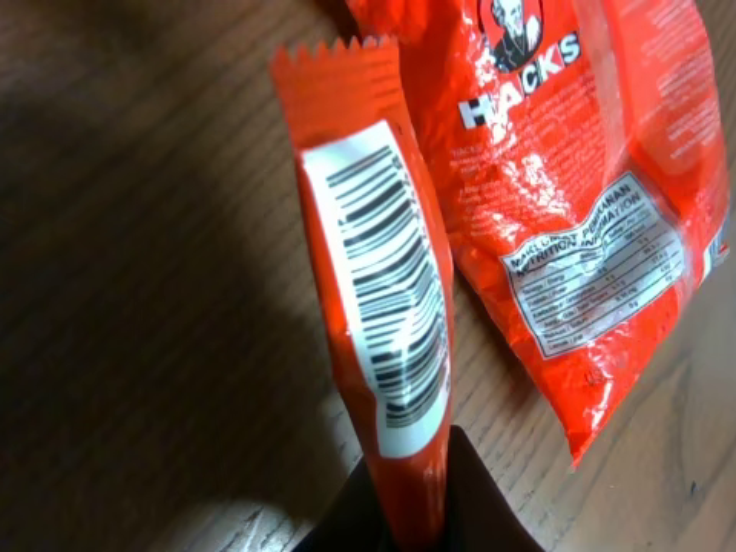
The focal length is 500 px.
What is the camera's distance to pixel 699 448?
175 millimetres

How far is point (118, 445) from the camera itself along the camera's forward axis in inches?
3.74

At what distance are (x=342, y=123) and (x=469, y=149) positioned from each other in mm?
60

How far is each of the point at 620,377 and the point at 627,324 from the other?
0.013 m

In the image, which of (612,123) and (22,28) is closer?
(22,28)

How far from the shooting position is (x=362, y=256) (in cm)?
5.1

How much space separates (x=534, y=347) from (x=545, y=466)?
47 mm

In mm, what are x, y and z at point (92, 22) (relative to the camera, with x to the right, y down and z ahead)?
(-50, -47, 96)

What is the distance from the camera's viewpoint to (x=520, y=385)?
137mm

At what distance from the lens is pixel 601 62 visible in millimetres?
107

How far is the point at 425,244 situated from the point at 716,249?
118mm

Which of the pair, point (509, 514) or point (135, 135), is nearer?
point (509, 514)

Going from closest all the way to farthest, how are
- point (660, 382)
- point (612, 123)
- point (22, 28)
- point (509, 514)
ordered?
point (509, 514) < point (22, 28) < point (612, 123) < point (660, 382)

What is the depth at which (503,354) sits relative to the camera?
135 mm

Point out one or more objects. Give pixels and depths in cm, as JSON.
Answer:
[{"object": "wooden tabletop", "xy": [103, 307], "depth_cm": 9.5}, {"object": "red snack bag", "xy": [580, 200], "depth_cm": 11.2}, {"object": "slim orange packet", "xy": [373, 262], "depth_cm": 5.2}]

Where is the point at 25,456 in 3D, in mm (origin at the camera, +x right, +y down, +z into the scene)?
(-58, 30, 89)

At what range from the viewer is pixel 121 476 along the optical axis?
0.312ft

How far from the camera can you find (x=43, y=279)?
3.60 inches
